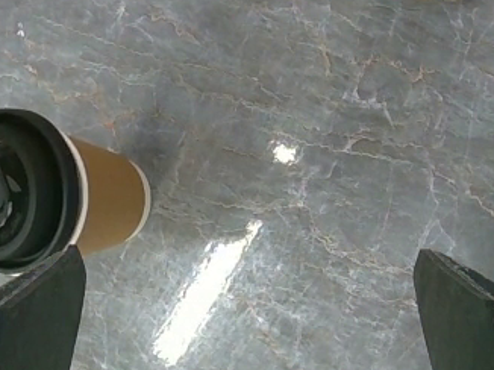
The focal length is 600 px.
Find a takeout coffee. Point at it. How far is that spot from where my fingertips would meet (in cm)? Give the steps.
Where the fingertips would meet: pixel (248, 267), depth ≈ 14.9 cm
Takeout coffee: pixel (106, 208), depth ≈ 34.7 cm
Forward = object depth − fingertip depth = 34.7 − 14.9 = 19.8 cm
Right of the fingertips ≈ -8.6 cm
Down from the fingertips ≈ -0.7 cm
Straight-line distance = √(forward² + right² + down²) = √(19.8² + (-8.6)² + (-0.7)²) = 21.6 cm
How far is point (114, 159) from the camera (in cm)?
37.5
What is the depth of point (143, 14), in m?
0.419
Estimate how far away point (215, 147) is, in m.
0.393
